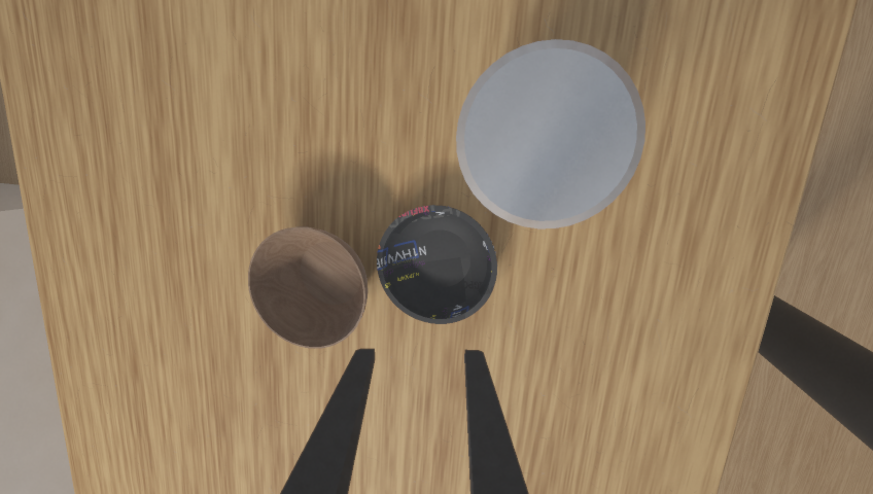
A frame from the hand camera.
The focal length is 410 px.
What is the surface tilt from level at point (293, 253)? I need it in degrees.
58 deg
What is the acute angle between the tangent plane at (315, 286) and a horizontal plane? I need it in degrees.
0 deg
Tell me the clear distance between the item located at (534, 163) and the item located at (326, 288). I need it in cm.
10 cm
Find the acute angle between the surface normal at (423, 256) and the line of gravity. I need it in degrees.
0 deg
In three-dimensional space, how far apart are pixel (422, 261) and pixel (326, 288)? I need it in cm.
8 cm
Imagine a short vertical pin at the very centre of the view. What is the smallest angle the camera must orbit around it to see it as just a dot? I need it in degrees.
18 deg
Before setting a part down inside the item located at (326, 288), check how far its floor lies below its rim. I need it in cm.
4 cm
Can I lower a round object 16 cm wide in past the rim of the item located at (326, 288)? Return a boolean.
false
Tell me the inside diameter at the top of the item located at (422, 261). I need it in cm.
8 cm
